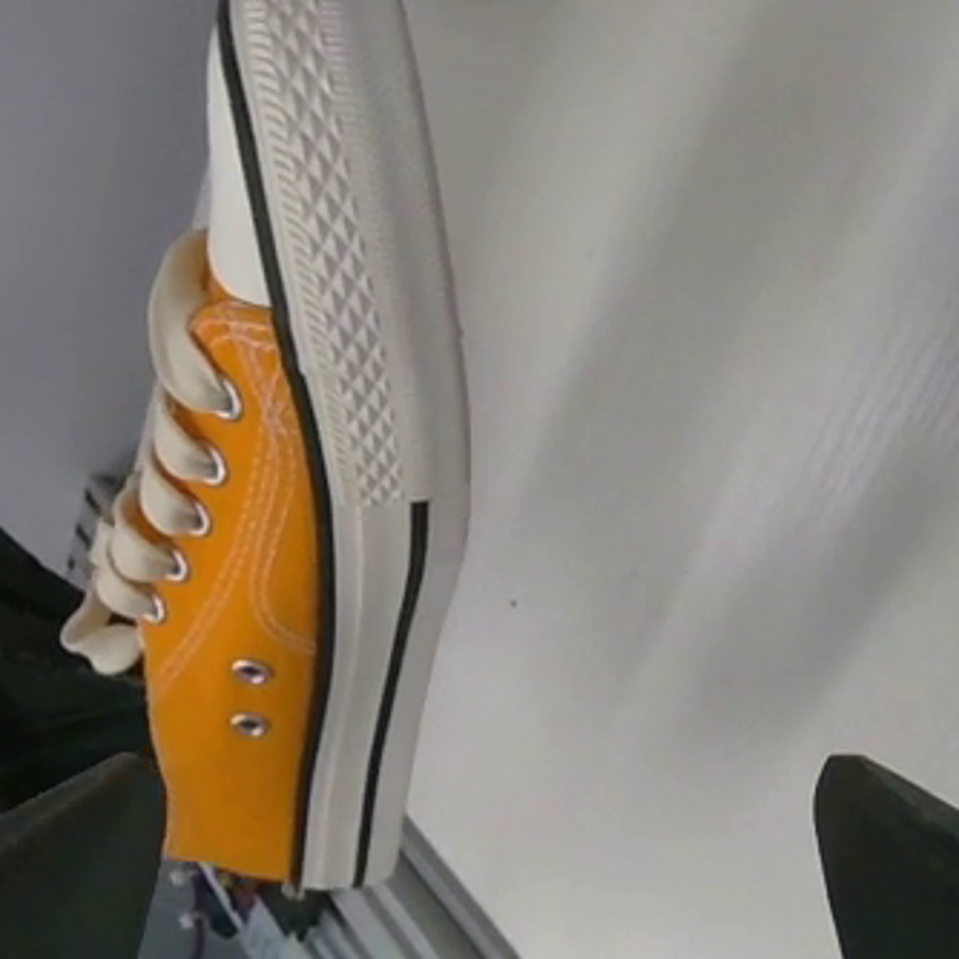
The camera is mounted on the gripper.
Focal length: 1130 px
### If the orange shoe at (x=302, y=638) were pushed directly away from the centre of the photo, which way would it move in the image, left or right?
left

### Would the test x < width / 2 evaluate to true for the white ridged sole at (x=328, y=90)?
yes

